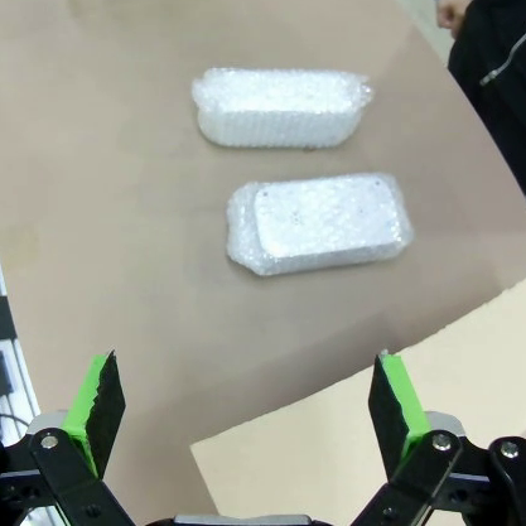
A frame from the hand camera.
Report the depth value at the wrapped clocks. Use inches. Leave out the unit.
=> 16.5
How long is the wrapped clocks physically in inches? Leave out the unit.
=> 6.5
